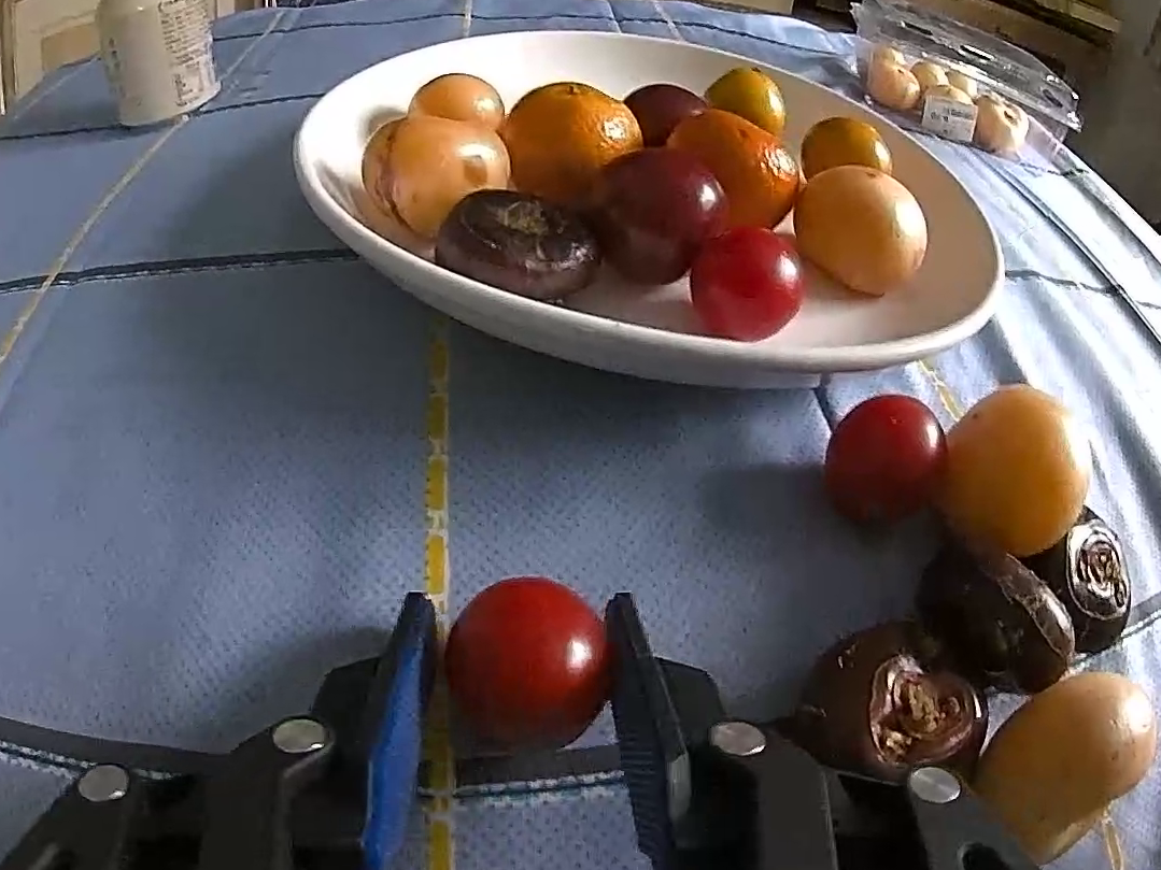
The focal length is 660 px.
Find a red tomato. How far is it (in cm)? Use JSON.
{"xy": [529, 659], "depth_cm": 10.0}
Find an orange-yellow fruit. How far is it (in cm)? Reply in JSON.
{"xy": [1014, 469], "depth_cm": 12.0}
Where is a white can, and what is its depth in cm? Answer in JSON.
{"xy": [155, 40], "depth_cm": 25.9}
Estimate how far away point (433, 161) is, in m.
0.173
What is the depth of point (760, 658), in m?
0.128
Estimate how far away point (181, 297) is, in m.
0.196
